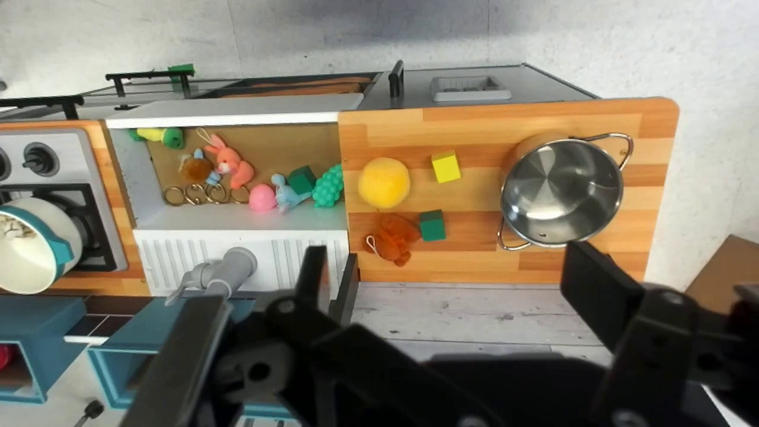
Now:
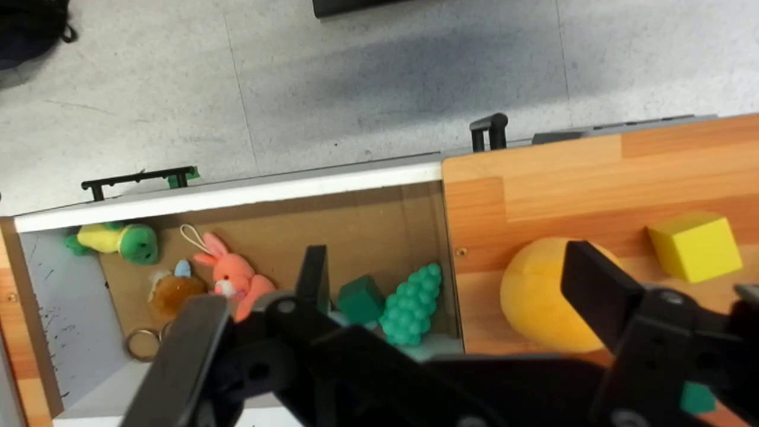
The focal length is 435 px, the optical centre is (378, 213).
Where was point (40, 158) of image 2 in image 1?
[60, 43]
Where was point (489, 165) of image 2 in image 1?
[360, 118]
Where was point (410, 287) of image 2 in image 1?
[329, 175]
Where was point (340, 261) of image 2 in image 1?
[292, 157]
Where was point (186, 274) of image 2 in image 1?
[200, 157]
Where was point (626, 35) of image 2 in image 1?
out of view
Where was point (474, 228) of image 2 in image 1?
[352, 148]
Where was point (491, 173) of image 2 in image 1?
[361, 122]
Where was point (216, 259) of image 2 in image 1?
[218, 150]
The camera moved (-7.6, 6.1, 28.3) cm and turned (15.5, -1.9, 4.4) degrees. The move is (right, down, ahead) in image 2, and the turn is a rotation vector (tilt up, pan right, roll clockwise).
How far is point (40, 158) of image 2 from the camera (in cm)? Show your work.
Match in image 1: (60, 43)
Lens distortion: small
With the camera's turn undone = (60, 43) rotated by (-15.5, 1.9, -4.4) degrees = (92, 192)
Shift in x = 92 - 40 = 52 px
Pixels from centre = 92 - 378 = -286 px
Depth = (focal length * move right - pixels from centre * move ahead) / shift = (435 * (-7.6) - (-286) * 28.3) / 52 = (-3306 - (-8093.8)) / 52 = 4787.8 / 52 = 92.1 cm
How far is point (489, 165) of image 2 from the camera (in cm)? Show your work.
Match in image 1: (360, 118)
Lens distortion: small
With the camera's turn undone = (360, 118) rotated by (-15.5, 1.9, -4.4) degrees = (372, 238)
Shift in x = 372 - 489 = -117 px
Pixels from centre = 372 - 378 = -6 px
Depth = (focal length * move right - pixels from centre * move ahead) / shift = (435 * (-7.6) - (-6) * 28.3) / (-117) = (-3306 - (-169.8)) / (-117) = -3136.2 / (-117) = 26.8 cm
